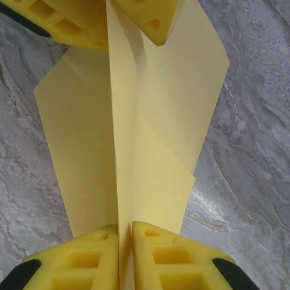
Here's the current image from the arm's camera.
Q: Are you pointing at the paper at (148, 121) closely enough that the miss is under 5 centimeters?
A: Yes
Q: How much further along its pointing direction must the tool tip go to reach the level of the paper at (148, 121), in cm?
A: ~5.9 centimeters
